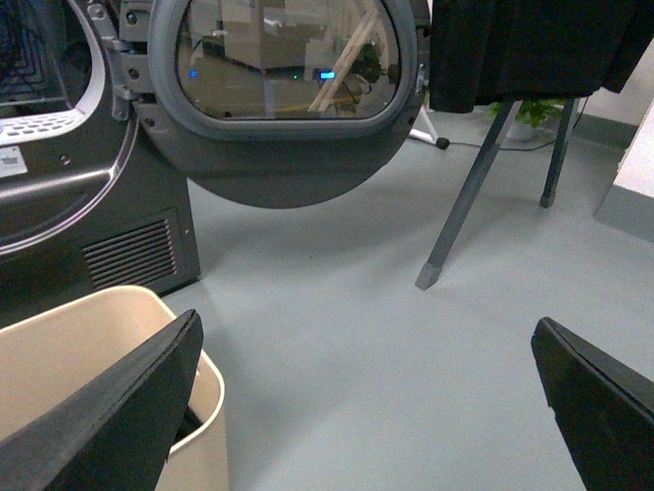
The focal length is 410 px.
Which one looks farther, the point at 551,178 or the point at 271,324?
the point at 551,178

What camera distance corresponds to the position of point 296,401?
2.199ft

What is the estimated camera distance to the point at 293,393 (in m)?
0.68

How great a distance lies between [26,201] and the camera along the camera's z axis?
0.64 meters

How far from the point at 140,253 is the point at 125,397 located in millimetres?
783

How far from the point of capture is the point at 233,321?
84.1 cm

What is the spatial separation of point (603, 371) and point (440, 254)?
94.0 cm

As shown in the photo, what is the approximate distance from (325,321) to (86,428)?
0.80 m

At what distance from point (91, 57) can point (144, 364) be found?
2.485ft

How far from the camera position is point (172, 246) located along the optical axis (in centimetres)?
80.9

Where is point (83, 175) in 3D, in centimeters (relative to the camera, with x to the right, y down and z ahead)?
(-40.8, -12.8, 68.0)

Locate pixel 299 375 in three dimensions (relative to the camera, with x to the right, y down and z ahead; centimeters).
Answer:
(-4.7, 21.9, 71.9)

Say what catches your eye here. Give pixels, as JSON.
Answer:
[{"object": "hamper", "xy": [89, 375]}]

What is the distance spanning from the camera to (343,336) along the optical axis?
2.669 ft

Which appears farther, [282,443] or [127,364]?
[282,443]

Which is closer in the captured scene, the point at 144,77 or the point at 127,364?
the point at 127,364

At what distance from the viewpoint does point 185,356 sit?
90 mm

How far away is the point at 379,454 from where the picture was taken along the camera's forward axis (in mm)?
596
